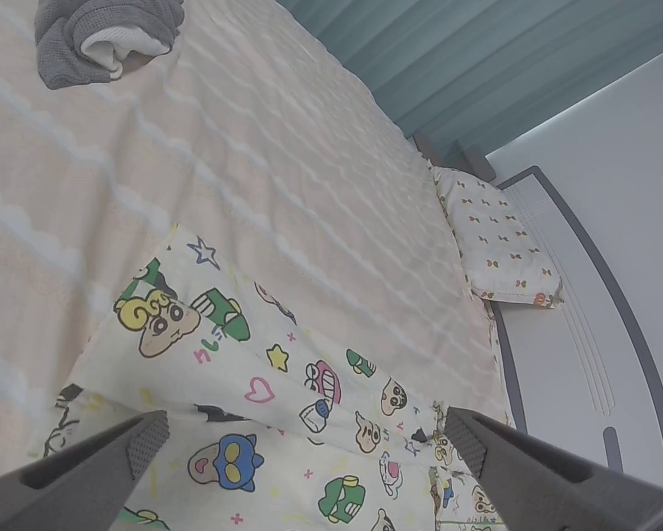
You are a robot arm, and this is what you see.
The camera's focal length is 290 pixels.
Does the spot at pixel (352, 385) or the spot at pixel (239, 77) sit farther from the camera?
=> The spot at pixel (239, 77)
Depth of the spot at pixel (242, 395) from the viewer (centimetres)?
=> 16.6 centimeters
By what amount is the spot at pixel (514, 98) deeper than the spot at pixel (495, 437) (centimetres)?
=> 125.1 centimeters
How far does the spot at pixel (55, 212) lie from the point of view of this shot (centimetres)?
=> 14.3 centimeters
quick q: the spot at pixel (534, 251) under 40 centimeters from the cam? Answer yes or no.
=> No
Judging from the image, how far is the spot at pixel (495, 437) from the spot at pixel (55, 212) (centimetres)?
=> 25.2 centimeters
